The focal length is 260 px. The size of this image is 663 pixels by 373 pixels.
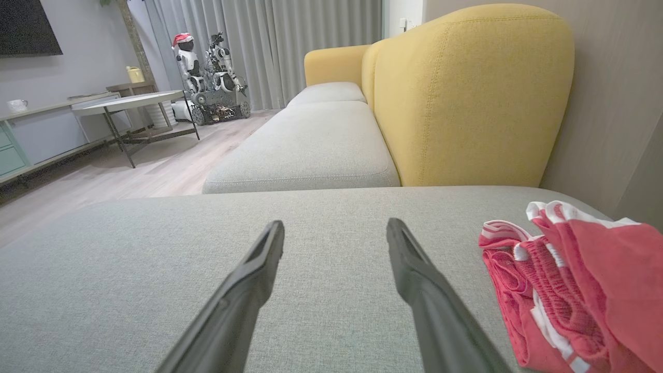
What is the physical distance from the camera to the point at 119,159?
214.6 cm

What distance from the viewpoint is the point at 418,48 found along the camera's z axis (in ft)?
1.876

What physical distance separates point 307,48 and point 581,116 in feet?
11.477

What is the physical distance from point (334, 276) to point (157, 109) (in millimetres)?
3515

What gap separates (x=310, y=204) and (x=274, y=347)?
255 millimetres

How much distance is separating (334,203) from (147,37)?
4.030 metres

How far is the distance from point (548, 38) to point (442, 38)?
0.608 feet

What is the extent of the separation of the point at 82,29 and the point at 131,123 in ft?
2.977

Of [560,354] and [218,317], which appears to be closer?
[218,317]

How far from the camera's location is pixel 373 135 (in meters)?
0.904

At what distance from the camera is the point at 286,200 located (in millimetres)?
476

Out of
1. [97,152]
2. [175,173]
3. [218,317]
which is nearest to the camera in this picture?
[218,317]

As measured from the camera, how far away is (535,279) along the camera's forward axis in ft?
0.755

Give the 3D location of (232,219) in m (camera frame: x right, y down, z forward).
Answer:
(-0.164, 0.020, 0.421)

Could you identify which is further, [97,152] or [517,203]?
[97,152]

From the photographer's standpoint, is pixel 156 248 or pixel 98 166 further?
pixel 98 166

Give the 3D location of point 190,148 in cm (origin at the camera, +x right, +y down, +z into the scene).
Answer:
(-123.9, -51.7, 222.5)

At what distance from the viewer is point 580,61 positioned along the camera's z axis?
468 mm

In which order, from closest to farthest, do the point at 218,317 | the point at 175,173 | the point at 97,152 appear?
the point at 218,317 < the point at 175,173 < the point at 97,152

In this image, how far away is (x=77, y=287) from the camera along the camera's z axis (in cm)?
31.5

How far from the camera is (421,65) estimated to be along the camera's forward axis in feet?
1.758

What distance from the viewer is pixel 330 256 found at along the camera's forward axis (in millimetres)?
321

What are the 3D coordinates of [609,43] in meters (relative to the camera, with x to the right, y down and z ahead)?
(0.481, -0.285, 0.408)
